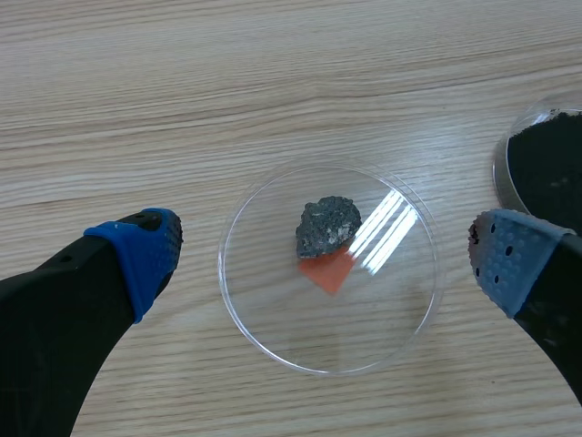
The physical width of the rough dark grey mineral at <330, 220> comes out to 2.9 centimetres.
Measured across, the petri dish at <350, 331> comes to 9.8 centimetres.
